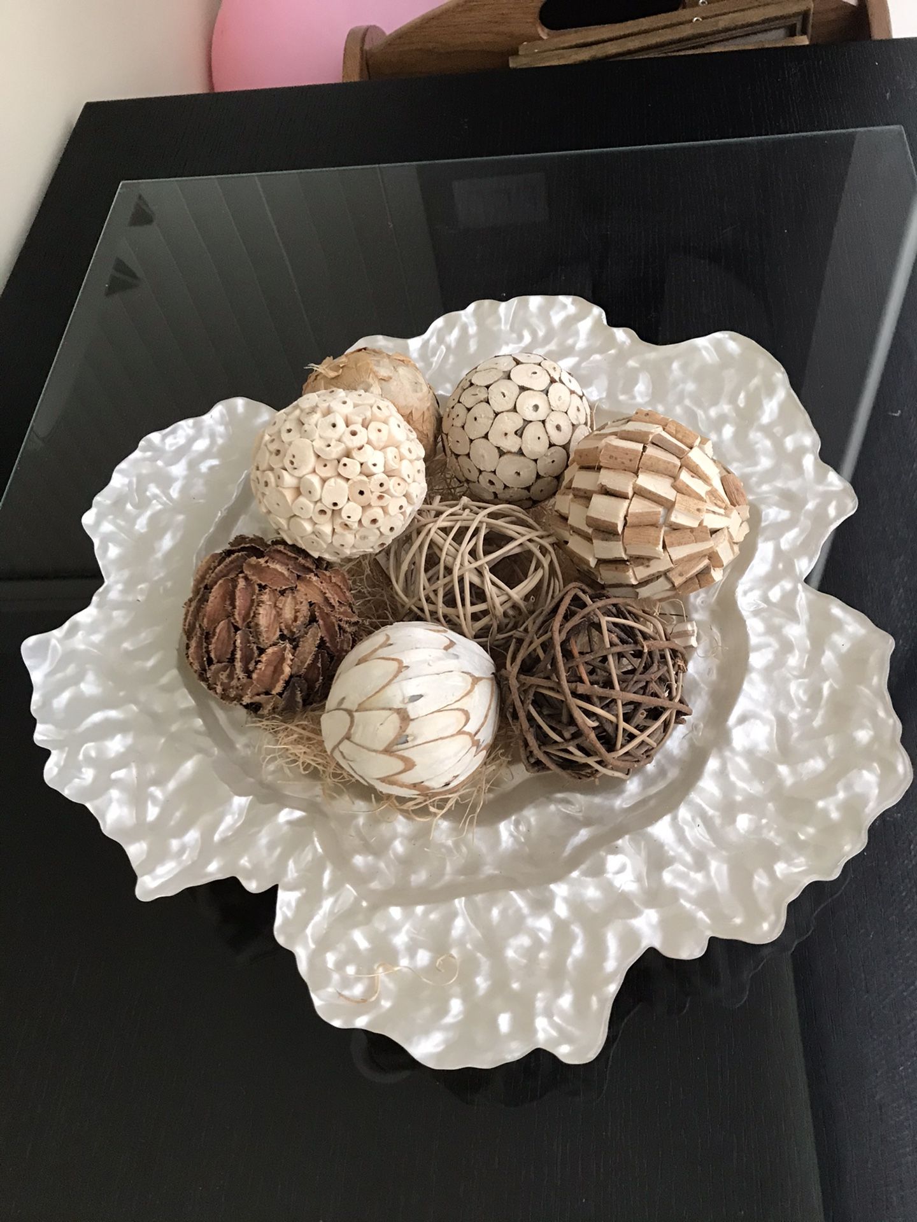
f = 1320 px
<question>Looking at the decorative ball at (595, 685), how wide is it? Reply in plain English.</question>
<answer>To fit around the decorative ball at (595, 685), the fingers should spread 9.0 cm.</answer>
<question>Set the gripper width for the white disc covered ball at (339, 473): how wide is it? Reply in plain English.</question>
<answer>The physical width of the white disc covered ball at (339, 473) comes out to 8.5 cm.</answer>
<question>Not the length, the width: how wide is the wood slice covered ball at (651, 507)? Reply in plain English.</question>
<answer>The true width of the wood slice covered ball at (651, 507) is 9.3 cm.</answer>
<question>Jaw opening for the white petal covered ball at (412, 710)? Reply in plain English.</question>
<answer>The real width of the white petal covered ball at (412, 710) is roughly 8.7 cm.</answer>
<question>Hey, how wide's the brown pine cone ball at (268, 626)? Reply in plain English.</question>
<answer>The brown pine cone ball at (268, 626) is approximately 8.9 cm in width.</answer>
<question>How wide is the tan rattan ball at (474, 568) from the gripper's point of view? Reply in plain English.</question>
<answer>The tan rattan ball at (474, 568) is roughly 9.3 cm across.</answer>
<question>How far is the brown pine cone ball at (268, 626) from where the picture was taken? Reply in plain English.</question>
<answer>The camera sees the brown pine cone ball at (268, 626) at a depth of 66.1 cm.</answer>
